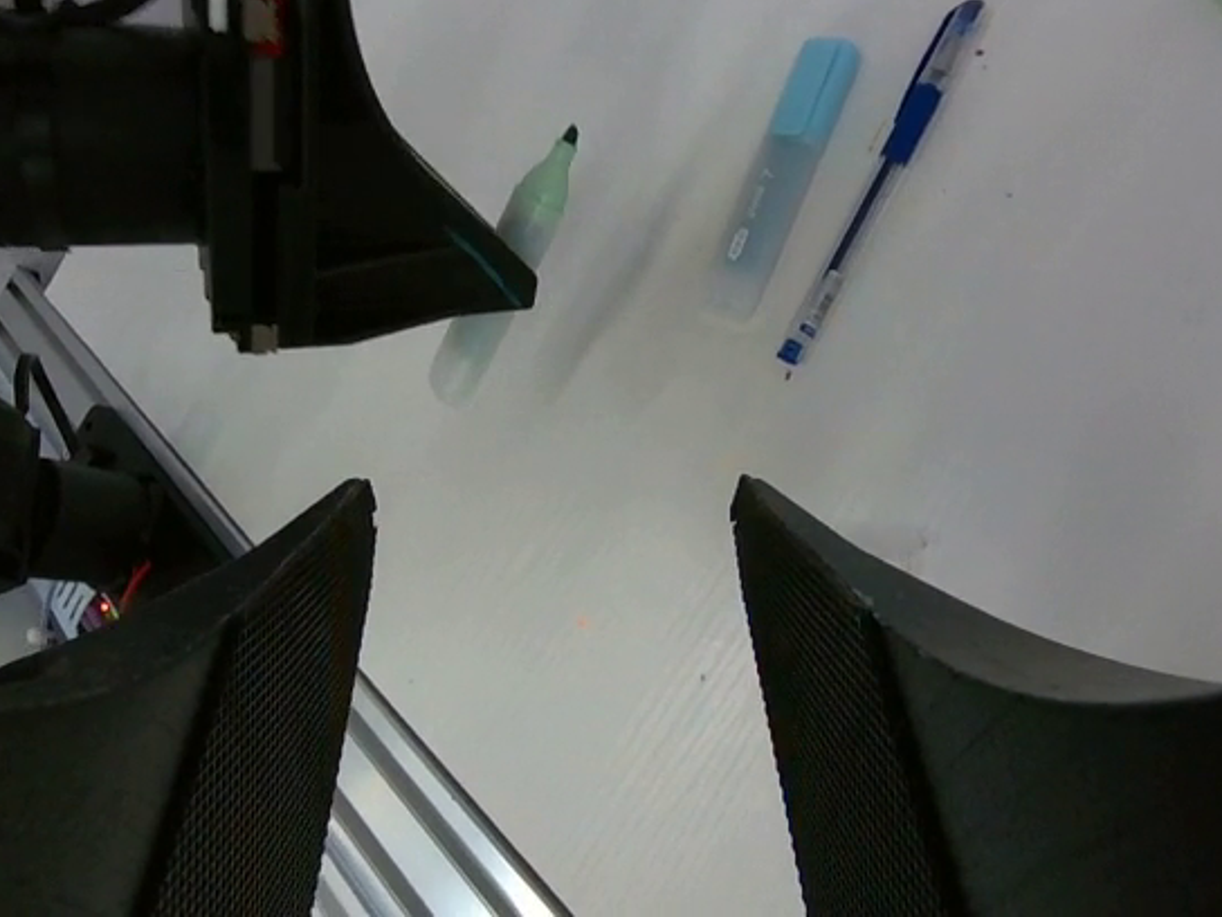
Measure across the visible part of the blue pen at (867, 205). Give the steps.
Physical span ≈ 15.1 cm
Edge pixels: (788, 365), (970, 1)
Span in pixels = √((970 − 788)² + (365 − 1)²) = 407 px
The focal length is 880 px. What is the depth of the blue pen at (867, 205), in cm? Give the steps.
Distance from the camera = focal length × physical span ÷ span in pixels = 880 × 15.1 ÷ 407 = 32.6 cm
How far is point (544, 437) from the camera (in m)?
0.38
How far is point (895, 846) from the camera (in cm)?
8.0
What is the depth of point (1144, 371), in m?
0.26
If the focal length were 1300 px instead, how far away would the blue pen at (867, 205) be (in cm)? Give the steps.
Distance from the camera = focal length × physical span ÷ span in pixels = 1300 × 15.1 ÷ 407 = 48.2 cm
